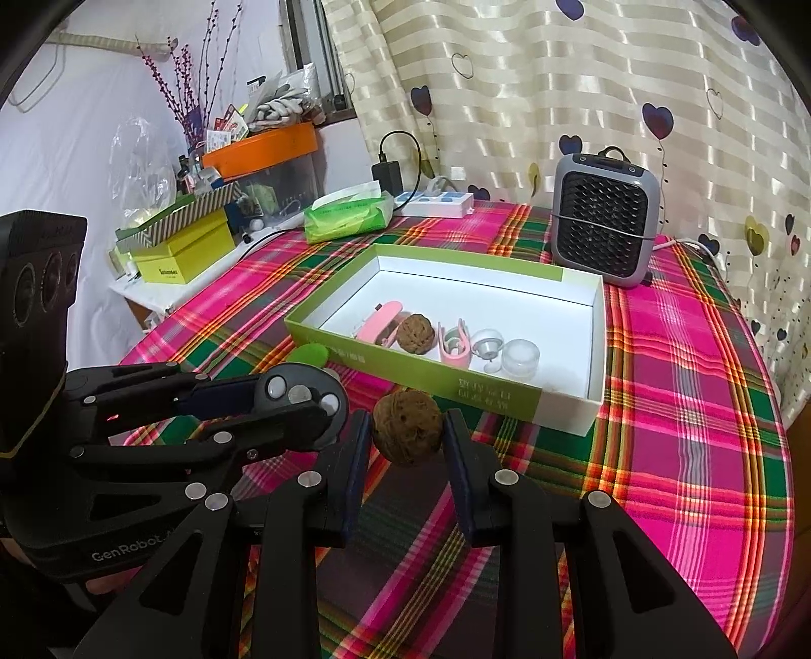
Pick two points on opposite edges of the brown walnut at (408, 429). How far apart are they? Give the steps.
Physical span ≈ 2.8 cm
Edges: (408, 389), (408, 464)
Span in pixels = 464 - 389 = 75 px
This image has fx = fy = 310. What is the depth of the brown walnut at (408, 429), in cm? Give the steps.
Depth = focal length × physical span / span in pixels = 310 × 2.8 / 75 = 11.6 cm
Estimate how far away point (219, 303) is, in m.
0.37
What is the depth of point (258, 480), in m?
0.17
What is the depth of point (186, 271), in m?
0.46
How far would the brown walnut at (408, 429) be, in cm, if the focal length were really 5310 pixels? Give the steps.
Depth = focal length × physical span / span in pixels = 5310 × 2.8 / 75 = 198.2 cm
